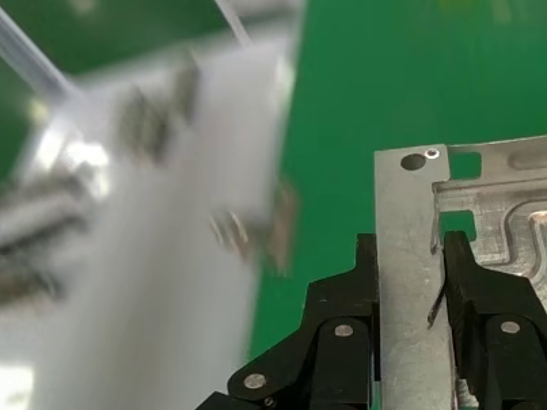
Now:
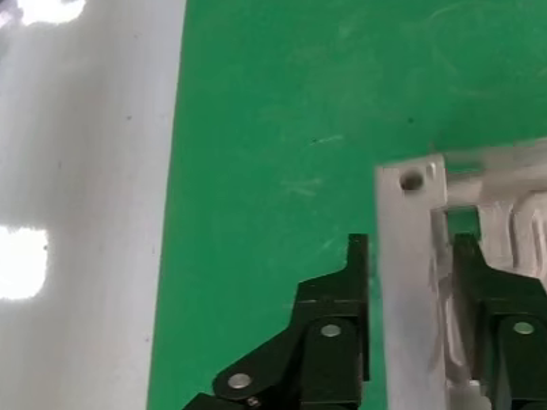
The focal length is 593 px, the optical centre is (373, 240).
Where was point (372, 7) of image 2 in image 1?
hidden
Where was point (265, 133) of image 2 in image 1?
hidden
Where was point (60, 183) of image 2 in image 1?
[124, 397]
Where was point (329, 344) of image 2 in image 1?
on the gripper
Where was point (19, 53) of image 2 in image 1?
[97, 275]
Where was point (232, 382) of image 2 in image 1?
on the gripper
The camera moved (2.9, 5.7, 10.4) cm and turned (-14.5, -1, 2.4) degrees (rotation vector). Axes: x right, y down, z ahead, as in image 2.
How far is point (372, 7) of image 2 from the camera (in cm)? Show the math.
Match in image 1: hidden, so can't triangulate
Estimated depth: about 25.9 cm
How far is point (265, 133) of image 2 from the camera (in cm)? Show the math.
Match in image 1: hidden, so can't triangulate
Estimated depth: about 25.7 cm
